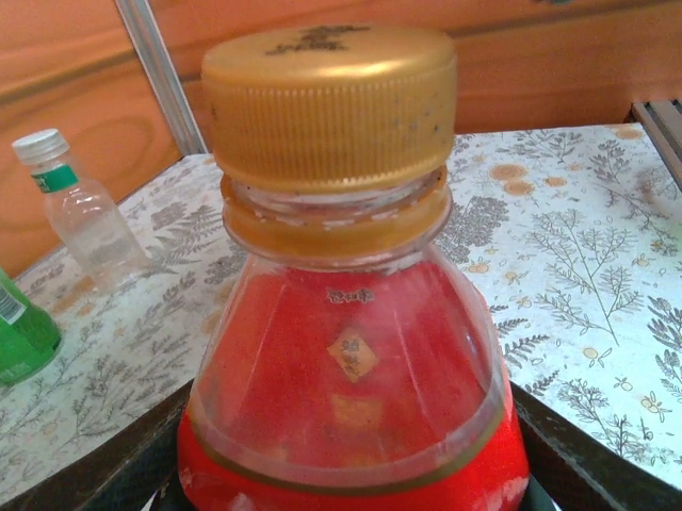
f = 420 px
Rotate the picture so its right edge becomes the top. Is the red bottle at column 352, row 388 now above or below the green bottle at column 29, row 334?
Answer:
above
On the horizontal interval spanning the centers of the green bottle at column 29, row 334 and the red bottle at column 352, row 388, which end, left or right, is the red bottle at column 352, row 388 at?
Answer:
right
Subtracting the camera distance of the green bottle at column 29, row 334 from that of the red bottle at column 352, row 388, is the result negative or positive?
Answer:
negative
